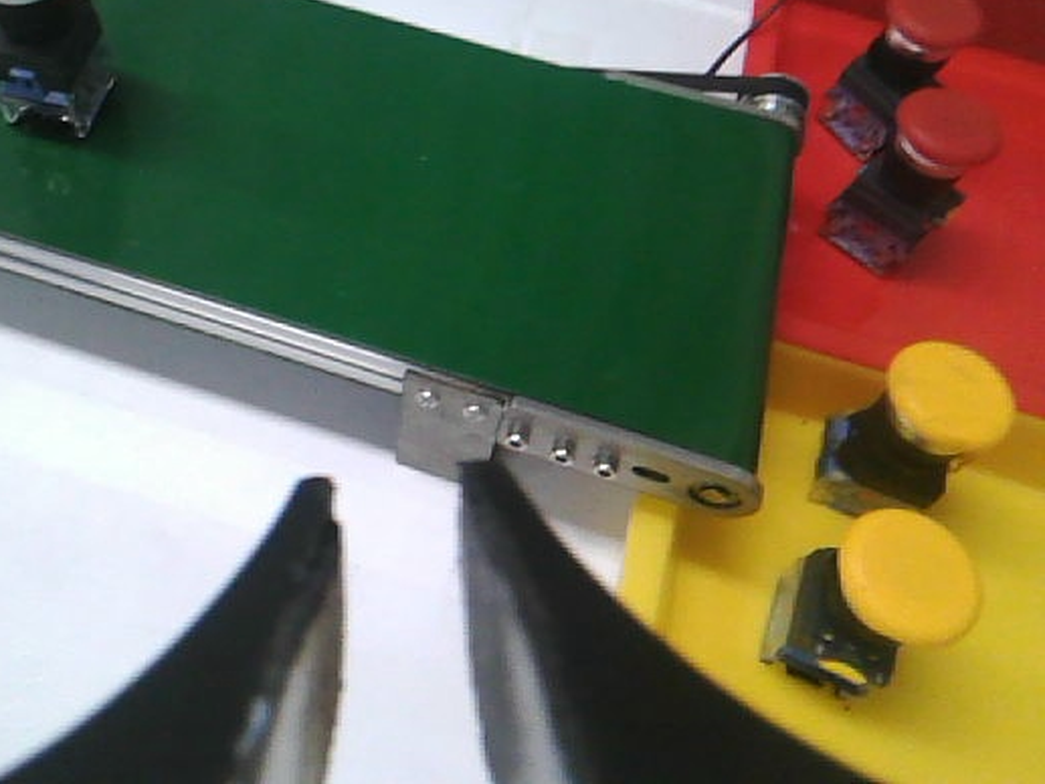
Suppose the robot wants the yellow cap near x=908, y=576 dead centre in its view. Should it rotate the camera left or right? right
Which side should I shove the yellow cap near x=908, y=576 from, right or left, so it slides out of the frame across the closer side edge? left
